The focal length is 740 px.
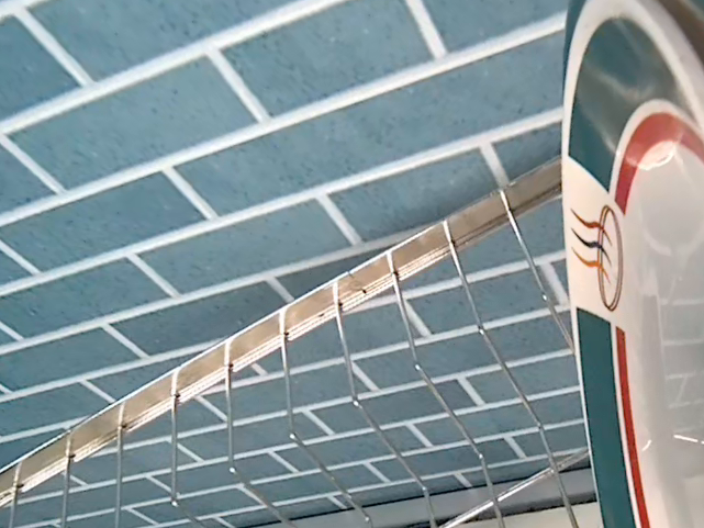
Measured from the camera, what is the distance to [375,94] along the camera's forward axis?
353 mm

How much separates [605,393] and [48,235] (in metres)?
0.34

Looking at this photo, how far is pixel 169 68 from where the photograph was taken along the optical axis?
365 mm

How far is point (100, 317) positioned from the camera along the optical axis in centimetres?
50.8

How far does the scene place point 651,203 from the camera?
161 mm

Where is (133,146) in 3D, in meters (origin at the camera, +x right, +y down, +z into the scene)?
(-0.097, -0.049, 0.403)

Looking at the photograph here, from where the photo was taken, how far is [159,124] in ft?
1.28

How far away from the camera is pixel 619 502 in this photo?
214mm

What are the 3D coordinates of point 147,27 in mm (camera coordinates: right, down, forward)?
(-77, -88, 353)

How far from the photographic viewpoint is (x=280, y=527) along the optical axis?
688 mm

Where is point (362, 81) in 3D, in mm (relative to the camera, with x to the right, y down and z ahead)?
(10, -73, 349)

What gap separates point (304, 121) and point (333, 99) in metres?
0.02

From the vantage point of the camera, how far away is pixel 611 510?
218mm

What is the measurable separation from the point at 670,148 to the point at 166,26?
10.18 inches

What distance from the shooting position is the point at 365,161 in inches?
15.00
